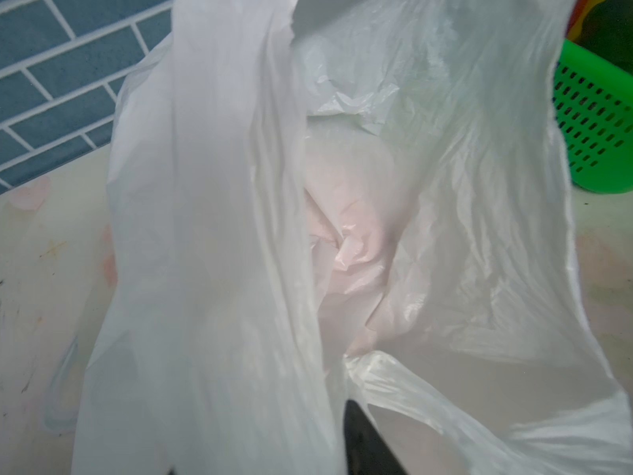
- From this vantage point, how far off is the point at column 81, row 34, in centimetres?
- 26.6 centimetres
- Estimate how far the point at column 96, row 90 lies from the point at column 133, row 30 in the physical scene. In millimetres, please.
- 80 millimetres
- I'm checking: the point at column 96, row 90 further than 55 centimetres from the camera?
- no
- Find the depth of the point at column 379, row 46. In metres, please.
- 0.191 metres
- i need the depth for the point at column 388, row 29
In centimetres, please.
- 18.4 centimetres
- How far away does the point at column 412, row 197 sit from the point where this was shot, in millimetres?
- 251 millimetres
